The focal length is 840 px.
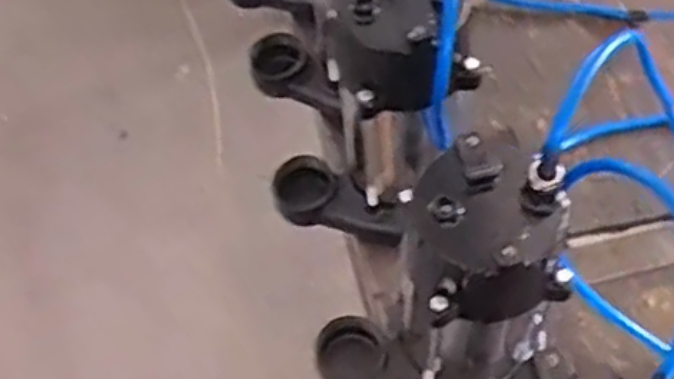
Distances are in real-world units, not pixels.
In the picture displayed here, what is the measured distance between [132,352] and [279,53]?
1010 mm

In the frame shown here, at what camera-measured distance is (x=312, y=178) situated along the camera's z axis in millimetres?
733

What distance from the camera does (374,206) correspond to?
2.298 ft

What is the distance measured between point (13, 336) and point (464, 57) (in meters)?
1.346

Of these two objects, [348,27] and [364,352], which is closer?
[348,27]

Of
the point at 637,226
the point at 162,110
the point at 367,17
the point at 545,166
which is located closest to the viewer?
the point at 545,166

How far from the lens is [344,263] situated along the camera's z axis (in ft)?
5.264

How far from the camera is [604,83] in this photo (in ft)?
2.662

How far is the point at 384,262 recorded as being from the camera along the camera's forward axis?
2.382ft

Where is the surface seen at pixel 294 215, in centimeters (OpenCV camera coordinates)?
(-3.7, 2.2, 71.5)

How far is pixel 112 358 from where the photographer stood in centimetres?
164.1

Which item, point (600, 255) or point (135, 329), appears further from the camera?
point (135, 329)

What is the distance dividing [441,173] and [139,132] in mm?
1459

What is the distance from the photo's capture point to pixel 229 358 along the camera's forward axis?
1607 mm

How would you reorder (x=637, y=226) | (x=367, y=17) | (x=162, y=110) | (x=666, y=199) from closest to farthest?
1. (x=666, y=199)
2. (x=367, y=17)
3. (x=637, y=226)
4. (x=162, y=110)

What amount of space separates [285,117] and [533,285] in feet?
4.043

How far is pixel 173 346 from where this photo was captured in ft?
5.341

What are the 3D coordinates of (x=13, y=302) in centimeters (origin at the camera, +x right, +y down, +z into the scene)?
(-64.8, 22.6, 165.1)

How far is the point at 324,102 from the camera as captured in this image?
0.775m

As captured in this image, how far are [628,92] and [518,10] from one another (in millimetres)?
143

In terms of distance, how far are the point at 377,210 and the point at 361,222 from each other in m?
0.018

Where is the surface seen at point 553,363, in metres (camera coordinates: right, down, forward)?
(0.107, 0.087, 0.416)

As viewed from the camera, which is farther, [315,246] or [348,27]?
[315,246]
